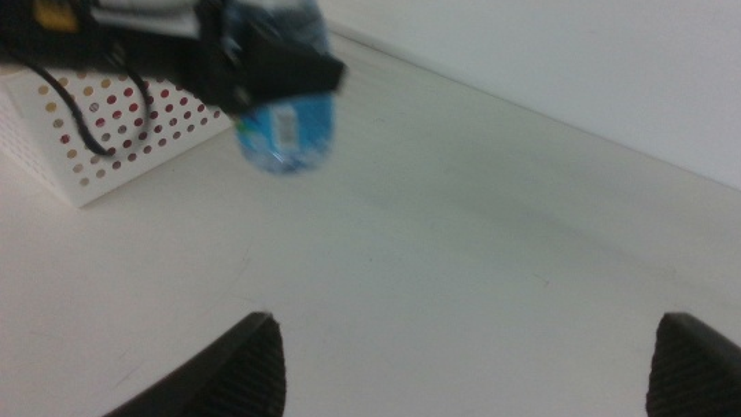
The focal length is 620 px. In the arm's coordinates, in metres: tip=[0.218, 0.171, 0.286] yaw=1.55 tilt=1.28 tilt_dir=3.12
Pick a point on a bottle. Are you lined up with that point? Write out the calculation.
Bottle: at (288, 129)
Spot straight below the gripper: below the picture
Offset right in the picture: about -0.094 m
Offset up in the picture: about 0.229 m
Picture right, in the arm's axes = (cos(yaw), sin(yaw)) = (cos(1.55), sin(1.55)) = (0.021, 1.000)
Picture up, in the arm's axes = (-sin(yaw), cos(yaw)) = (-1.000, 0.021)
Move = offset right * picture right + offset up * picture up = -0.094 * (0.021, 1.000) + 0.229 * (-1.000, 0.021) = (-0.231, -0.089) m
New position = tip + move = (0.218, 0.171) + (-0.231, -0.089) = (-0.013, 0.082) m
Distance to move = sqrt((-0.231)^2 + (-0.089)^2) = 0.248 m
Lined up (within 0.02 m)? 0.248 >= 0.02, so no
